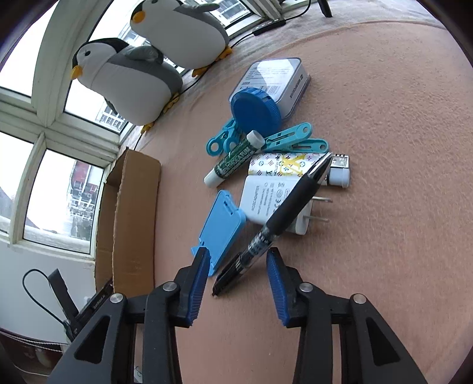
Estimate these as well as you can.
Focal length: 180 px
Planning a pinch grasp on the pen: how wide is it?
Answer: 1.1 centimeters
